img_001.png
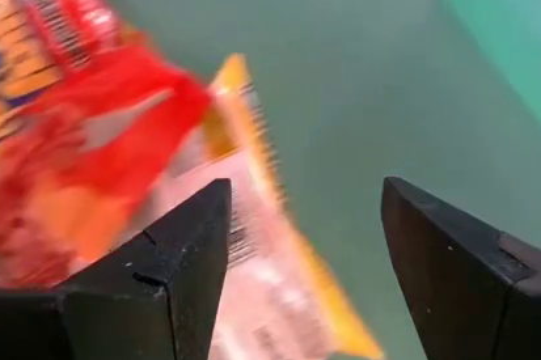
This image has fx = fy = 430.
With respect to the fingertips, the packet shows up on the left side of the frame.
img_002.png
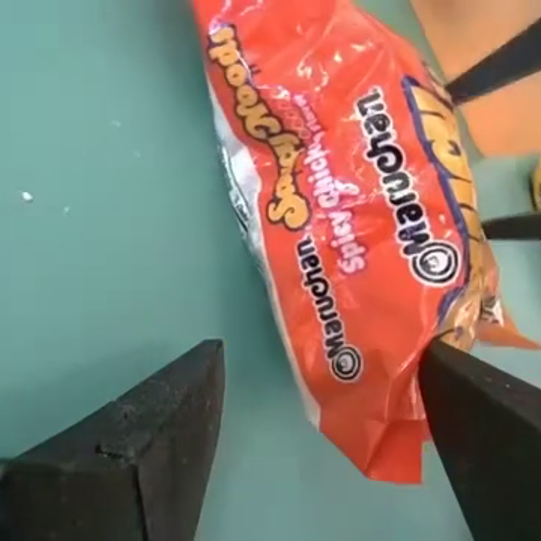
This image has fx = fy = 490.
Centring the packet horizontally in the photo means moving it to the left.
